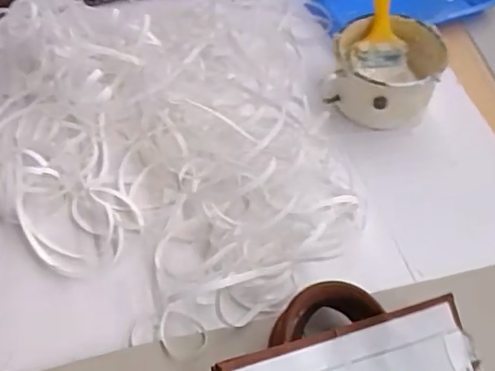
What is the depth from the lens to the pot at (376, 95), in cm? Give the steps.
Opposite edges: (327, 77), (441, 77)
Physical size parallel to the image plane ≈ 15.6 cm
Apparent size = 441 - 327 = 114 px
Focal length ≈ 550 px
Depth = focal length * physical size / apparent size = 550 * 15.6 / 114 = 75.3 cm
